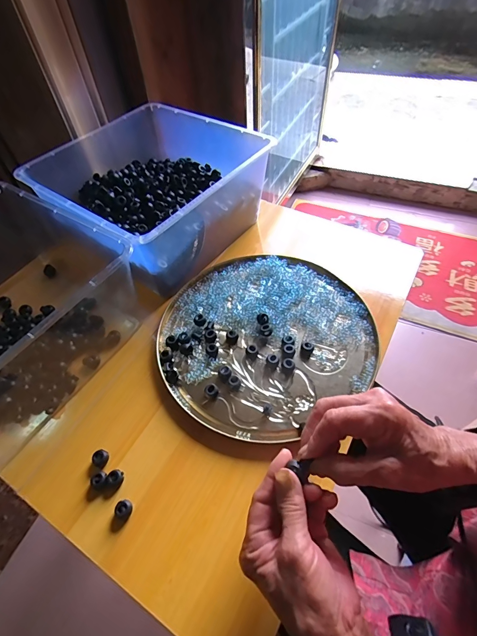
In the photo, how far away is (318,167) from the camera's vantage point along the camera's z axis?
1.510 meters

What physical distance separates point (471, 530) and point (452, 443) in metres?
0.143

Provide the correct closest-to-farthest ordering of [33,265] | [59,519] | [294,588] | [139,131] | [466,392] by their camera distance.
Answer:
[294,588] → [59,519] → [33,265] → [139,131] → [466,392]

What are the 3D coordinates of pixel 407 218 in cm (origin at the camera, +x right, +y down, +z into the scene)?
(70.5, -41.5, 139.5)

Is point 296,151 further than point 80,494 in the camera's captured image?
Yes

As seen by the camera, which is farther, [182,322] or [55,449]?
[182,322]

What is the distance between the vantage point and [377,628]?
0.343 meters

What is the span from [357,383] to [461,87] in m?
2.640

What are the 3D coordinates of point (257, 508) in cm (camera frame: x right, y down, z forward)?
(1.6, 15.9, 28.2)

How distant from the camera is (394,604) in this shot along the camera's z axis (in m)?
0.368

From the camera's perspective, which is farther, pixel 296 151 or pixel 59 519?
pixel 296 151

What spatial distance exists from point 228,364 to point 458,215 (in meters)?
1.377

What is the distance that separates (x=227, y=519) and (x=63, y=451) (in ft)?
0.674

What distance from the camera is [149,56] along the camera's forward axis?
607 millimetres

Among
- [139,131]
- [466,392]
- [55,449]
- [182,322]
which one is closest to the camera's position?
[55,449]

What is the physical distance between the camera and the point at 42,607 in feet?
2.618

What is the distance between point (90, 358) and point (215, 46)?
689 millimetres

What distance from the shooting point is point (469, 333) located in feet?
3.425

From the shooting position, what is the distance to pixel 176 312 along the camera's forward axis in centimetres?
50.2

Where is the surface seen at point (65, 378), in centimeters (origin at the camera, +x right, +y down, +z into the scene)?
(-22.9, 8.0, 44.6)

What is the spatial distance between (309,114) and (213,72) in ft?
2.385

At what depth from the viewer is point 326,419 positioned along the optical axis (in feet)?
0.914

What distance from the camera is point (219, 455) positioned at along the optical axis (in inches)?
15.38
